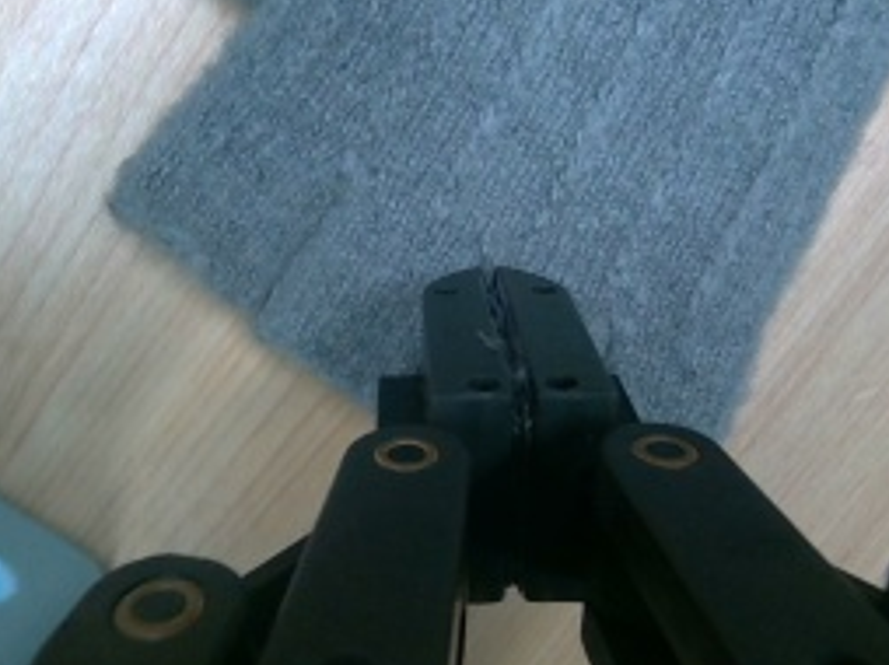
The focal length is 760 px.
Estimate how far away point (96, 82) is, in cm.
10.4
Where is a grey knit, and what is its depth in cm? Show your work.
Pixel: (568, 106)
Opposite edges: (120, 182), (834, 182)
Apparent size = 834 - 120 = 714 px
Actual size ≈ 10.4 cm
Distance from the camera = focal length · actual size / apparent size = 760 · 10.4 / 714 = 11.1 cm
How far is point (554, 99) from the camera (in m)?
0.108
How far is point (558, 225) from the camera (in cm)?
11.1
